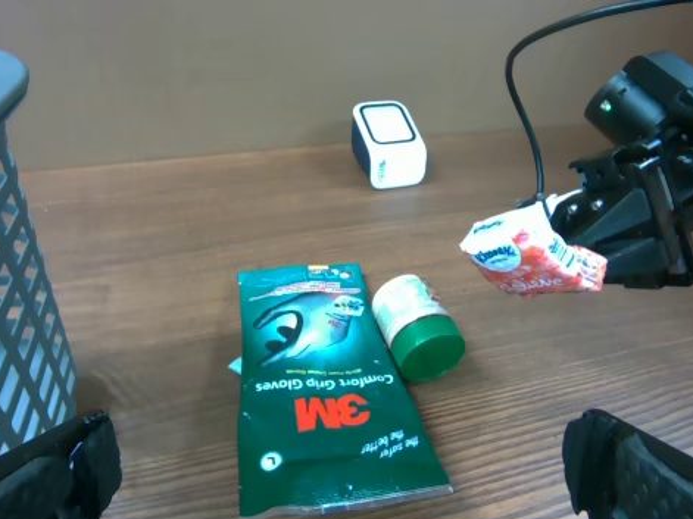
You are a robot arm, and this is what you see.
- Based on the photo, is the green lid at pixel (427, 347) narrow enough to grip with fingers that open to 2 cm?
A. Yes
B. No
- B. No
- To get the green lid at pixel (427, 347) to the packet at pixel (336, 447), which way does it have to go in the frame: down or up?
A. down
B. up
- A. down
